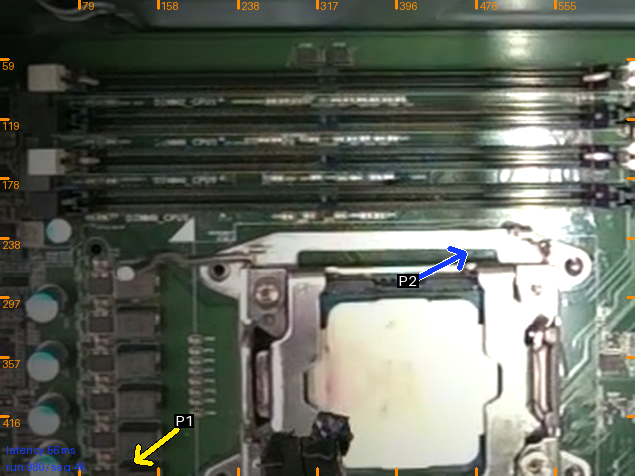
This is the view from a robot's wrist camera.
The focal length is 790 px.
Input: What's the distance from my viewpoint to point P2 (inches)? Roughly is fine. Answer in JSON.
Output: {"estimate_in": 8}
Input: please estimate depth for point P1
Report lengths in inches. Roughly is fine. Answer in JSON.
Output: {"estimate_in": 8}
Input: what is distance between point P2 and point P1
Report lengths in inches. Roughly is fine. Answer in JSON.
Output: {"estimate_in": 4}
